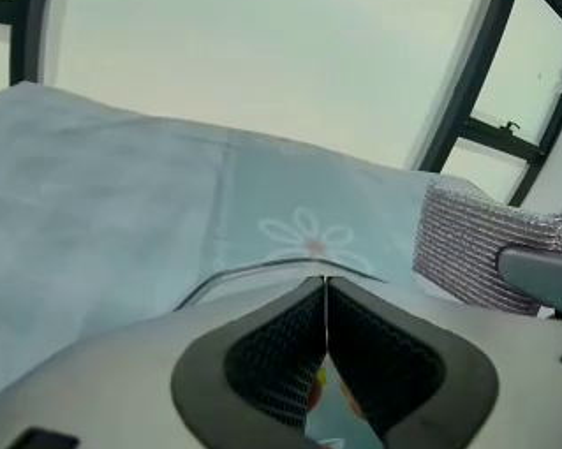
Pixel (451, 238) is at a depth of 18.3cm.
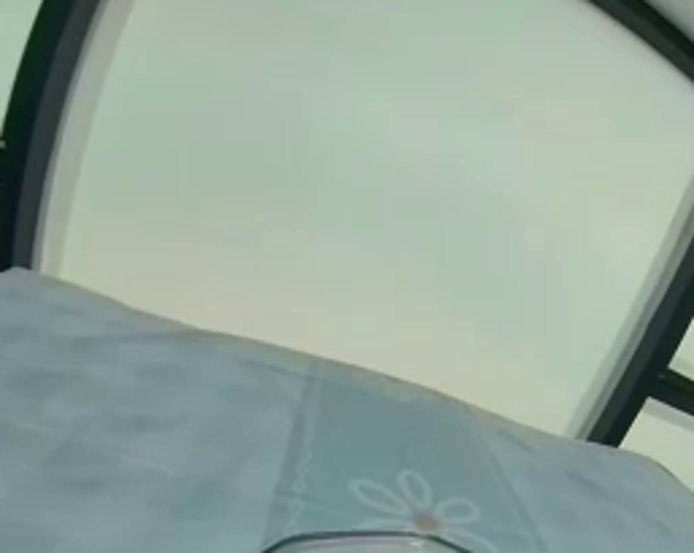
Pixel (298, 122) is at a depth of 95.9cm.
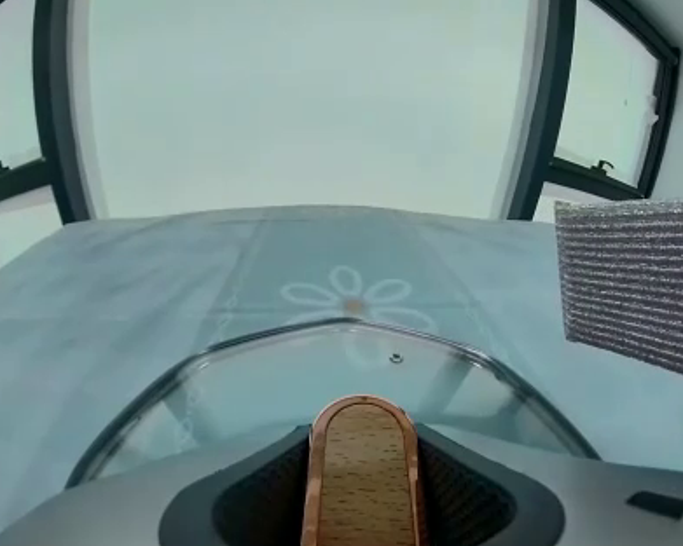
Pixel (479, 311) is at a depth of 25.5cm.
